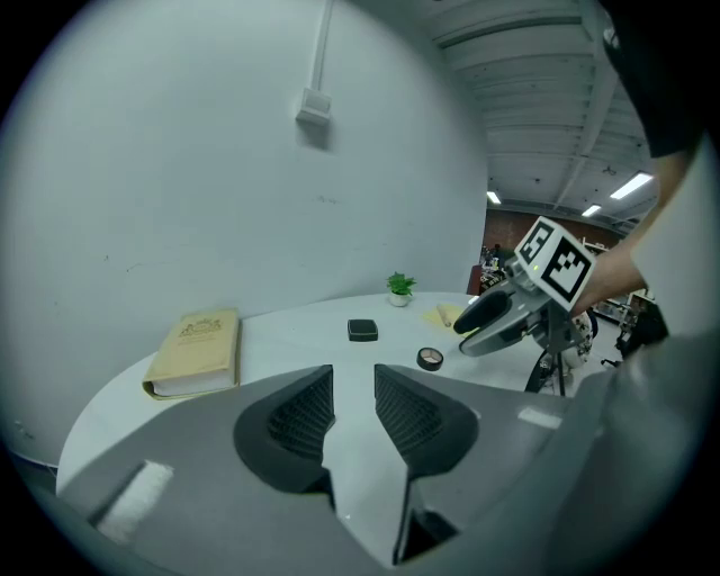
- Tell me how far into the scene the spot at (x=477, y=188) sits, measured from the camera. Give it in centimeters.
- 123.9 cm
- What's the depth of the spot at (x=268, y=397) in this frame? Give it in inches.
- 2.5 in
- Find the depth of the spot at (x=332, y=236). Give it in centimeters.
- 51.1 cm
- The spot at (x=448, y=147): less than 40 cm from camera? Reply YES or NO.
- NO
